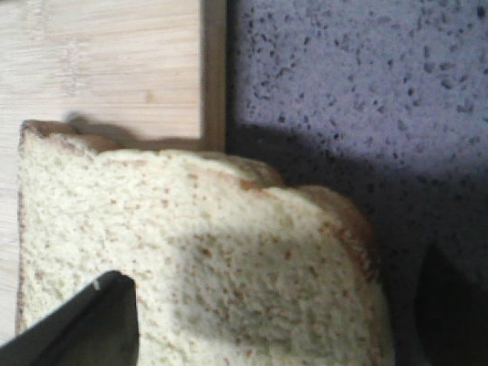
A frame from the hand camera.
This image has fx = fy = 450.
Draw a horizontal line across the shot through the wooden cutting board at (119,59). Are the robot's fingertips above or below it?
Below.
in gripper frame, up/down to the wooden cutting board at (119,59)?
52 mm up.
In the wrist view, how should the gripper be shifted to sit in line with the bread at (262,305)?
4 mm to the left, then 10 mm down.
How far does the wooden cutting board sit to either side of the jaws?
58 mm to the left.
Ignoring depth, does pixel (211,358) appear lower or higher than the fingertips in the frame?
Lower.
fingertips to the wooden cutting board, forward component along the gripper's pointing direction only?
76 mm.
